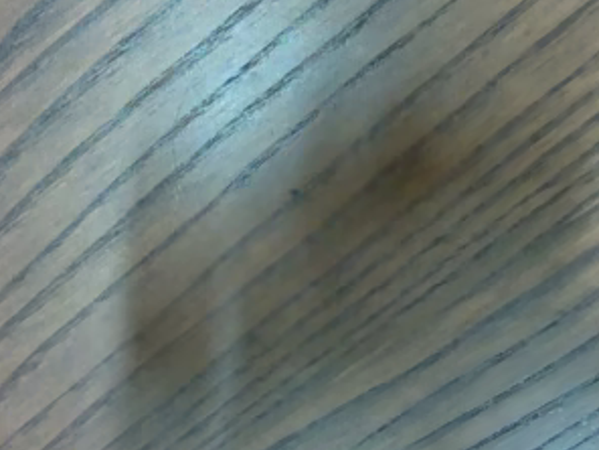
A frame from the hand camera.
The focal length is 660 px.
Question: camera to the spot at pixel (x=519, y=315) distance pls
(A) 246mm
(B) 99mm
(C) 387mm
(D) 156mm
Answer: (D)

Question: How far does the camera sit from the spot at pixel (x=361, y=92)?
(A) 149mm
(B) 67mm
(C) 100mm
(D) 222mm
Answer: (A)

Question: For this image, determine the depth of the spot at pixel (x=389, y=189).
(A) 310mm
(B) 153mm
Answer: (B)

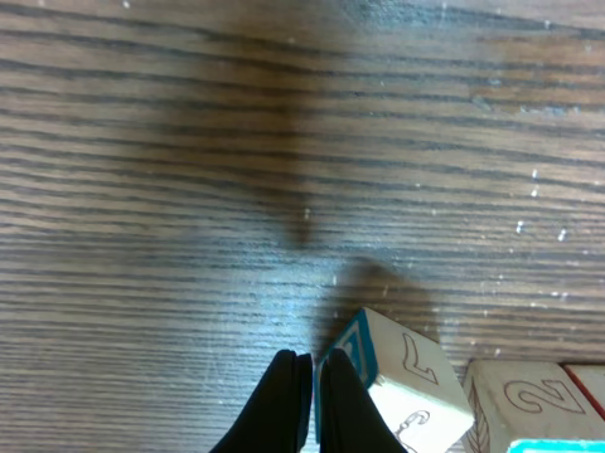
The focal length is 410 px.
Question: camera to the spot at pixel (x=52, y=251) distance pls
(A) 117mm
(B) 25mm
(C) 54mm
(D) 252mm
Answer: (A)

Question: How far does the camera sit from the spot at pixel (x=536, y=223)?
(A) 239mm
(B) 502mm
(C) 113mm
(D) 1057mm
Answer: (C)

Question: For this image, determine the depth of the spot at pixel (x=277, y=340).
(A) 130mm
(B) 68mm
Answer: (A)

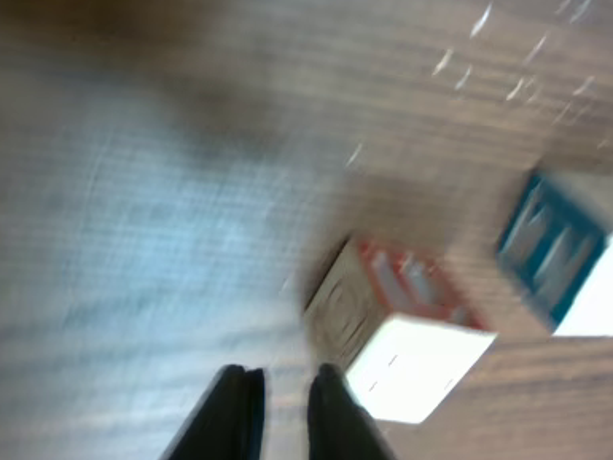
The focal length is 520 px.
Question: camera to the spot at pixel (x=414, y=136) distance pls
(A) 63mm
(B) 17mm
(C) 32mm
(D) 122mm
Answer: (D)

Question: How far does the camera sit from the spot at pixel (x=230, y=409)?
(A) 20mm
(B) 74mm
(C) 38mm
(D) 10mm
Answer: (B)

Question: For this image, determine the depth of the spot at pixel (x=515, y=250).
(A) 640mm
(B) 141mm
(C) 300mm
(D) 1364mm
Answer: (B)

